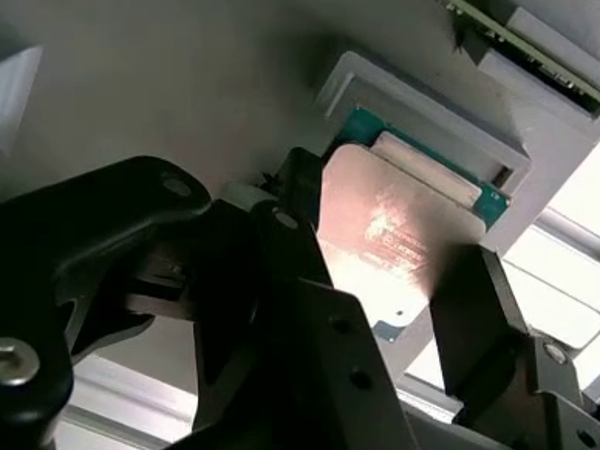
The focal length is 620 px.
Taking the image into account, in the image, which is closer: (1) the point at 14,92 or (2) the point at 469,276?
(2) the point at 469,276

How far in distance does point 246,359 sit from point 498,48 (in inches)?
3.55

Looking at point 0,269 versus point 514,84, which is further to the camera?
point 514,84

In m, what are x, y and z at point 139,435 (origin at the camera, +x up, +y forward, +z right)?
(-0.085, 0.246, -0.064)

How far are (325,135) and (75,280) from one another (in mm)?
96

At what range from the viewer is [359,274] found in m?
0.152

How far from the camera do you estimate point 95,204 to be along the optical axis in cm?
9.6

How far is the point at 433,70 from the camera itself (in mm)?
160

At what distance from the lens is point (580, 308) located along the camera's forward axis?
201mm

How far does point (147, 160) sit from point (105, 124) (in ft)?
0.230

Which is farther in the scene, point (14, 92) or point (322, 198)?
point (14, 92)

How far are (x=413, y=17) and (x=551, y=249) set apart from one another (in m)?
0.087

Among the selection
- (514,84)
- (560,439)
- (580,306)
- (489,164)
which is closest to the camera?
(560,439)

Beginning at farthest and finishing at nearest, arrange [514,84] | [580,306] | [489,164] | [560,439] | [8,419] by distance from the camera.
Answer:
[580,306], [489,164], [514,84], [560,439], [8,419]

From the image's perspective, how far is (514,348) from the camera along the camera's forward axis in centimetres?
12.0

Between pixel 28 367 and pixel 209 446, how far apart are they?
0.070ft

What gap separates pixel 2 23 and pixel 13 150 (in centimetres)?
3.5

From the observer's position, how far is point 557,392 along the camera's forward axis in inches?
3.99

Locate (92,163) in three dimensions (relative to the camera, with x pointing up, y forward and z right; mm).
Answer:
(17, 181, -59)

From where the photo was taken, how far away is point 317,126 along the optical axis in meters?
0.169

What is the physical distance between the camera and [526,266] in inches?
7.66

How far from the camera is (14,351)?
6.7cm

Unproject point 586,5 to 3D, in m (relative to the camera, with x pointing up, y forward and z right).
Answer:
(0.054, 0.148, 0.070)
